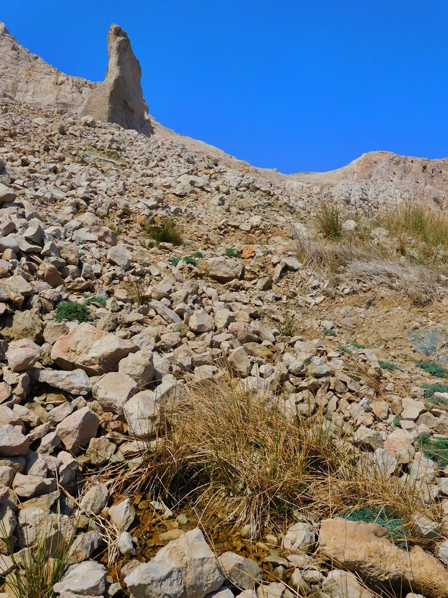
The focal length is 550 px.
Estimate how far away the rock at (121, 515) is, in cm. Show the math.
Edge pixels: (114, 505), (127, 530)
Actual span ≈ 11.4 cm
Span in pixels = √((127 - 114)² + (530 - 505)²) = 28 px
Depth = focal length × actual span / span in pixels = 550 × 11.4 / 28 = 223.9 cm
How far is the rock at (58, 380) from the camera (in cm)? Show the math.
Edge pixels: (33, 377), (89, 377)
Actual span ≈ 32.6 cm
Span in pixels = 89 - 33 = 56 px
Depth = focal length × actual span / span in pixels = 550 × 32.6 / 56 = 320.2 cm
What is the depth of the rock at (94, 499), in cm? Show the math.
Edge pixels: (107, 488), (83, 511)
Actual span ≈ 13.9 cm
Span in pixels = √((107 - 83)² + (511 - 488)²) = 33 px
Depth = focal length × actual span / span in pixels = 550 × 13.9 / 33 = 231.7 cm
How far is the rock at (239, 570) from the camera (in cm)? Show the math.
Edge pixels: (221, 570), (261, 570)
Actual span ≈ 14.7 cm
Span in pixels = 261 - 221 = 40 px
Depth = focal length × actual span / span in pixels = 550 × 14.7 / 40 = 202.1 cm
